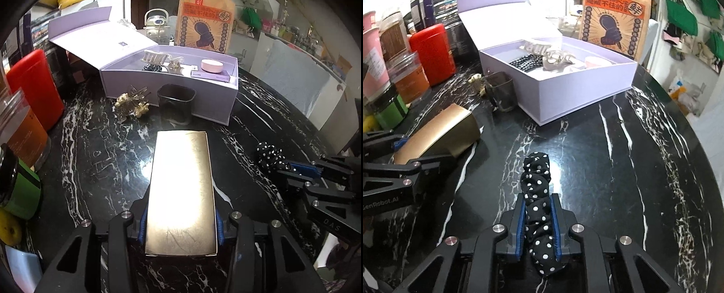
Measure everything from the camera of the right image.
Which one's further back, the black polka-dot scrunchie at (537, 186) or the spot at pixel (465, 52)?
The spot at pixel (465, 52).
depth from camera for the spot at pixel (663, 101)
About 0.249 meters.
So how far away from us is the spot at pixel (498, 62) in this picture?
About 0.207 meters.
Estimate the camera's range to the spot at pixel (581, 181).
About 0.140 meters.
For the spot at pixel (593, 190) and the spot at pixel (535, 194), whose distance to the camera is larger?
The spot at pixel (593, 190).
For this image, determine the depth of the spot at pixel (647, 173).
About 0.144 meters.
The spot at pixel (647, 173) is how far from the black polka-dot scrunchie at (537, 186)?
About 0.123 meters.
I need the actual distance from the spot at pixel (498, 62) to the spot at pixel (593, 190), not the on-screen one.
About 0.216 meters.
